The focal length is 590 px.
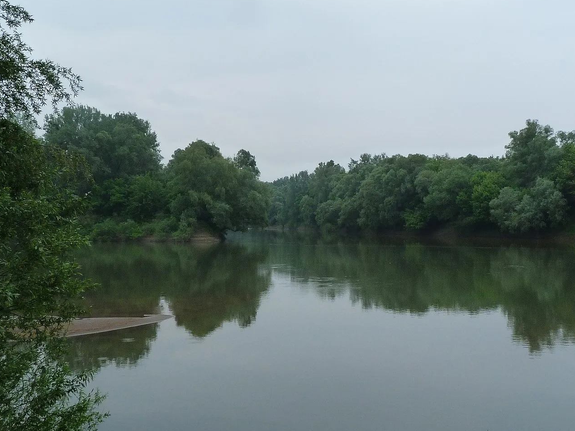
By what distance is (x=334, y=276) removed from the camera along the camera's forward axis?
32.0 metres

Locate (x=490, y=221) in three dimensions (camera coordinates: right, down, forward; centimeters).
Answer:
(2160, 67, 6273)

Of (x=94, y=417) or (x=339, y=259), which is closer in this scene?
(x=94, y=417)

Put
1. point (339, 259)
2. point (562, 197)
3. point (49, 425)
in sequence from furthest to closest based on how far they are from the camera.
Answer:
1. point (562, 197)
2. point (339, 259)
3. point (49, 425)

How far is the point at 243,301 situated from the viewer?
23.4 m

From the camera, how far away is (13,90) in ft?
29.5

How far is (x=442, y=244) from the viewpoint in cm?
5881

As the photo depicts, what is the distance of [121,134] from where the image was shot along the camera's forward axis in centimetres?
7260

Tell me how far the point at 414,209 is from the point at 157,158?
3316 centimetres

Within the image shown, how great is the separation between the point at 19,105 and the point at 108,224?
194 ft

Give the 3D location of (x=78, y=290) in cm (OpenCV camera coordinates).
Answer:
(-262, 94, 757)

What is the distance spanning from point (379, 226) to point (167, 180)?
27.9 m

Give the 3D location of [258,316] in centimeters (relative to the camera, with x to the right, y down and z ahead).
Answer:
(-97, 340, 2021)

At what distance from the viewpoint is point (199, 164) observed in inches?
2546

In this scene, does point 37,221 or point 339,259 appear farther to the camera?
point 339,259

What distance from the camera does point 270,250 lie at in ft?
182

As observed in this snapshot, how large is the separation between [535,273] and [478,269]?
3.63 meters

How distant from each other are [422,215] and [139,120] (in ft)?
129

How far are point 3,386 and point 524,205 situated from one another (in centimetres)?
5351

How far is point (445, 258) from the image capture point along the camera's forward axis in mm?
41555

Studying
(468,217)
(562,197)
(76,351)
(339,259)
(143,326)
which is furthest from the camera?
(468,217)

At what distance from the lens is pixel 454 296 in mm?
23825
